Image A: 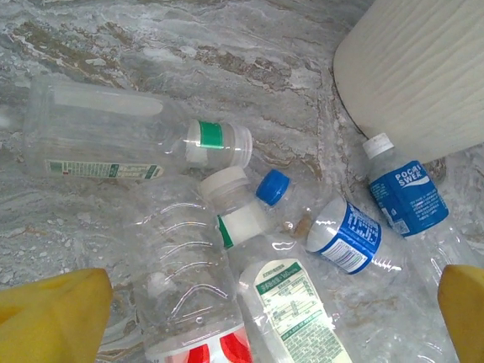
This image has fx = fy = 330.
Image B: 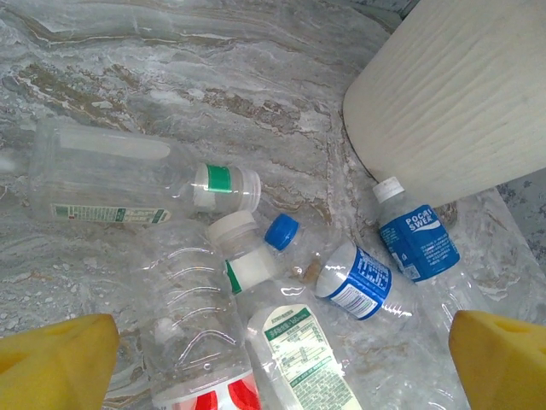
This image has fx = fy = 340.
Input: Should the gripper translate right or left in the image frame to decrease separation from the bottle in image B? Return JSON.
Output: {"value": "left"}
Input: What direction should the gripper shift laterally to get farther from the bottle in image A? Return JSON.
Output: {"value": "right"}
